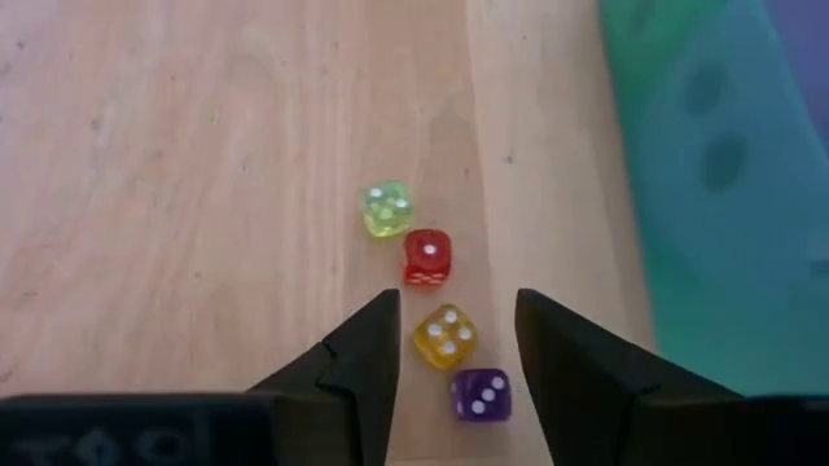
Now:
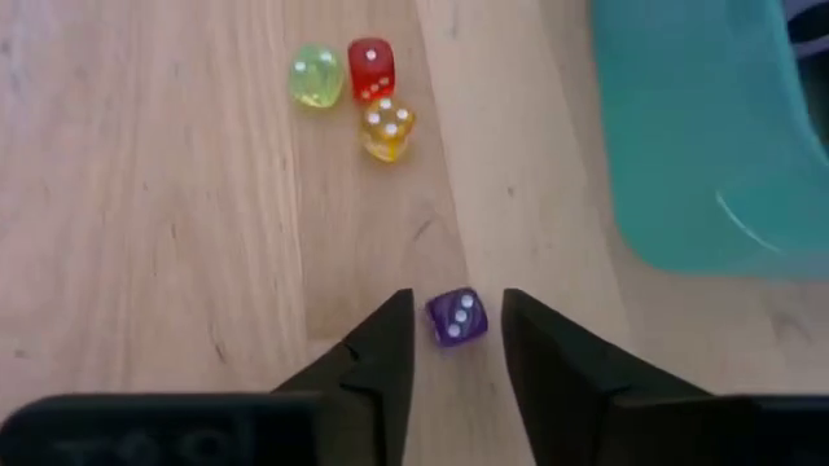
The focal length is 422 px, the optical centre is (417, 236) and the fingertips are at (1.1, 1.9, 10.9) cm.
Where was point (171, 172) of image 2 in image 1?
[225, 267]
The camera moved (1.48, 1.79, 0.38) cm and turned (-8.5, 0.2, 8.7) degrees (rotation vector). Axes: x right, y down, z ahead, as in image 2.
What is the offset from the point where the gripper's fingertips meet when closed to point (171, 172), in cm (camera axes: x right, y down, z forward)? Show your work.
Same point in image 1: (225, 267)
Lens distortion: small
Without the rotation = (225, 267) rotated by (8.5, -0.2, -8.7) degrees = (226, 233)
Parallax in y = 233 - 172 = 61 px
Pixels from centre = 233 - 236 = -3 px
Depth = (focal length * move down - pixels from centre * move ahead) / parallax = (422 * 1.79 - (-3) * 0.38) / 61 = (755.38 - (-1.14)) / 61 = 756.52 / 61 = 12.4 cm
Right of the camera = (x - centre x) * depth / focal length = (171 - 417) * 12.4 / 422 = -7.2 cm
Down from the camera = (y - centre y) * depth / focal length = (172 - 236) * 12.4 / 422 = -1.9 cm
From the fingertips = (right, down, depth) - fingertips = (-7.2, -1.9, 12.4) - (1.1, 1.9, 10.9) = (-8.3, -3.8, 1.5) cm
If I closed now, would that point be between the fingertips? no
